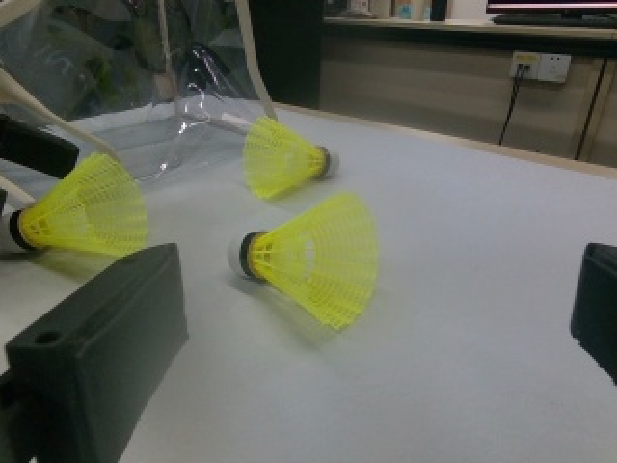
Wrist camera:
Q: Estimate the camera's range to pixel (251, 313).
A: 21.7 centimetres.
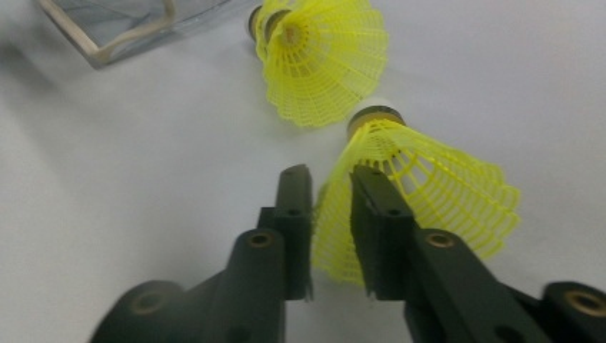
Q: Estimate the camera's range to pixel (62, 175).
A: 16.7 centimetres.
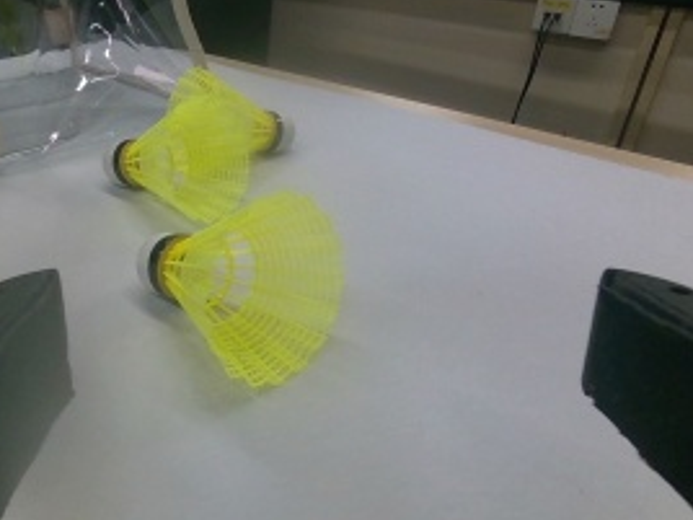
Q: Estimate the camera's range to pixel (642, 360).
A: 8.2 centimetres.
